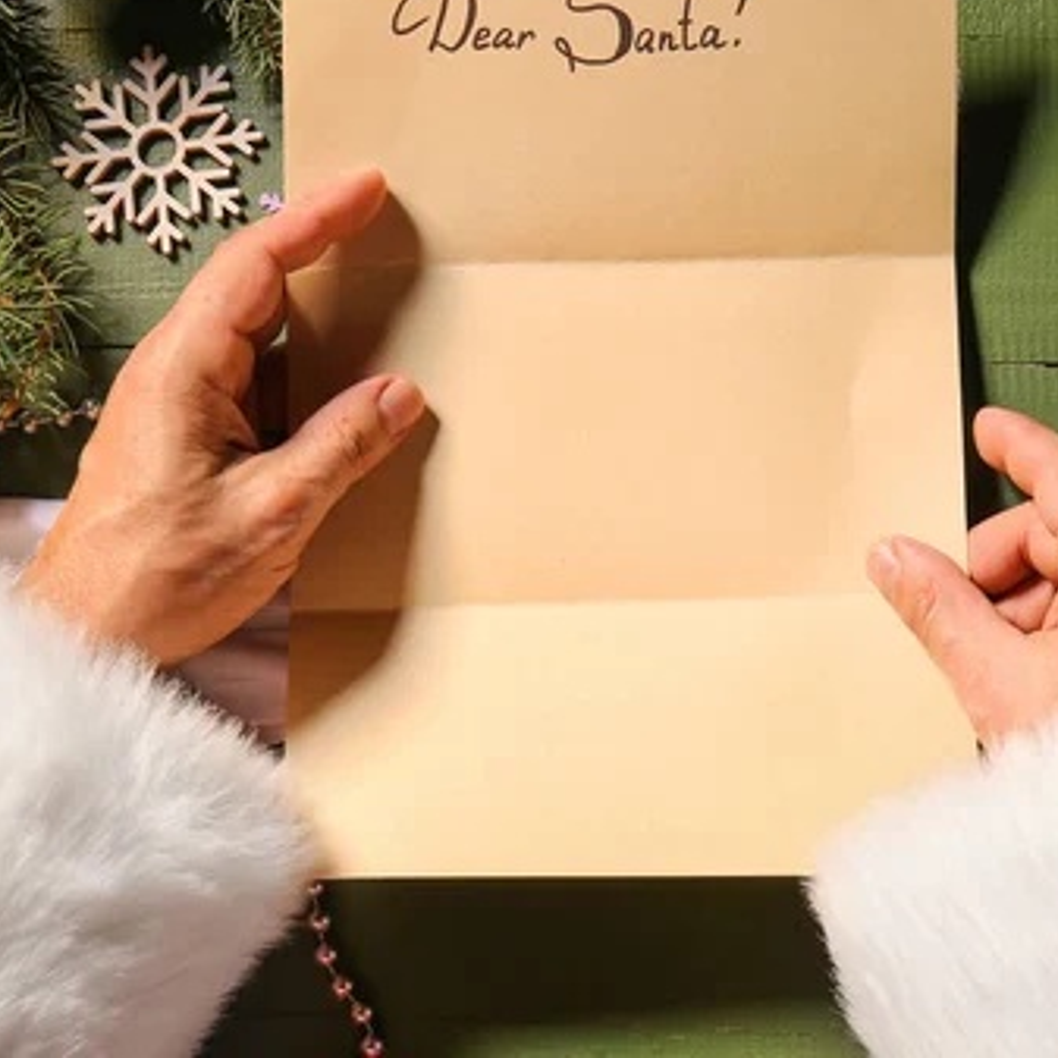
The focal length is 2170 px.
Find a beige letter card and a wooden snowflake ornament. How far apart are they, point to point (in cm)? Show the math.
Beige letter card: pixel (623, 397), depth: about 68.7 cm
Wooden snowflake ornament: pixel (158, 152), depth: about 71.6 cm
Gap in the image plane: about 17.3 cm
Depth gap = 71.6 - 68.7 = 2.9 cm
Distance = sqrt(gap in the image plane^2 + depth gap^2) = sqrt(17.3^2 + 2.9^2) = 17.5 cm
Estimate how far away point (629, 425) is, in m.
0.686
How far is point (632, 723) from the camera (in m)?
0.673
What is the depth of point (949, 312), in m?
0.691
